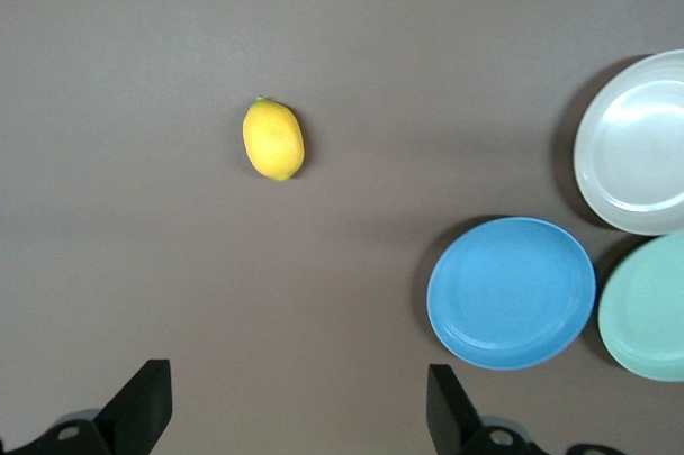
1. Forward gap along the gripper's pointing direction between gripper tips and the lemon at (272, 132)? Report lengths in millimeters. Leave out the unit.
298
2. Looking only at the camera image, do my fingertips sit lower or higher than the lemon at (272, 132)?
lower
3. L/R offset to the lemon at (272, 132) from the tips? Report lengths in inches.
left by 2
